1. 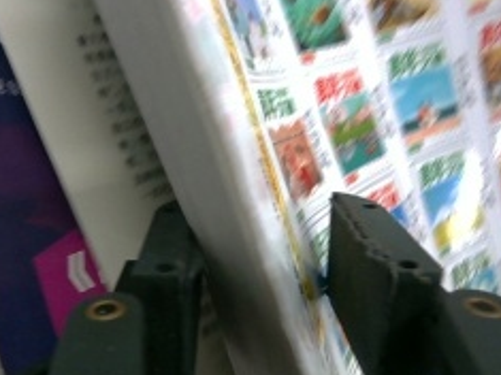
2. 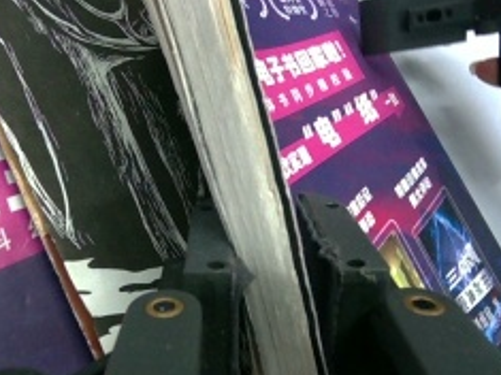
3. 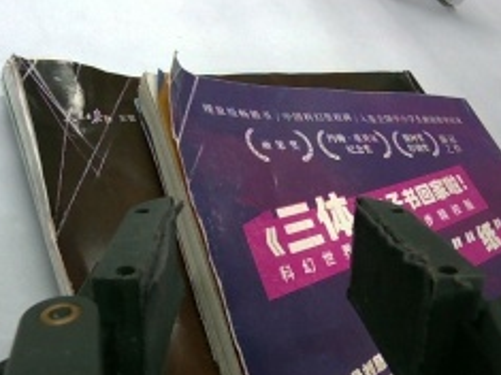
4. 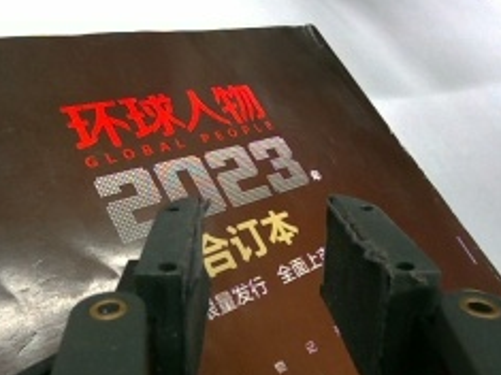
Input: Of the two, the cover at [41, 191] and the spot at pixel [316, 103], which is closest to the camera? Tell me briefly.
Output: It looks like the cover at [41, 191] is nearer.
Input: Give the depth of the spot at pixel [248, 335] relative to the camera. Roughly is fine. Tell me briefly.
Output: Approximately 13cm.
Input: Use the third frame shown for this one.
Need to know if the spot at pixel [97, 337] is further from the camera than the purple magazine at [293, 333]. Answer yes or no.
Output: No.
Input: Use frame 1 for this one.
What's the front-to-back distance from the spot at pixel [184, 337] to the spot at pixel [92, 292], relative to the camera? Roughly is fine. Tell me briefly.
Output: The spot at pixel [92, 292] is 3cm farther back.
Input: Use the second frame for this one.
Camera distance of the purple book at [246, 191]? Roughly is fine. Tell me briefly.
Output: Somewhere near 8cm.
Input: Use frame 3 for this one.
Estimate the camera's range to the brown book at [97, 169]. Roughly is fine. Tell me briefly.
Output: It's about 14cm away.
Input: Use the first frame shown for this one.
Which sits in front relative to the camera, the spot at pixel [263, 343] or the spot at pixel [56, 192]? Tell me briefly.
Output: The spot at pixel [263, 343] is in front.
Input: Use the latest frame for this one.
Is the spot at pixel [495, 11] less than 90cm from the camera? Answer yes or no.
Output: Yes.
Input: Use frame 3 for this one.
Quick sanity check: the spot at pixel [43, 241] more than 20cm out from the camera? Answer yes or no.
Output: No.
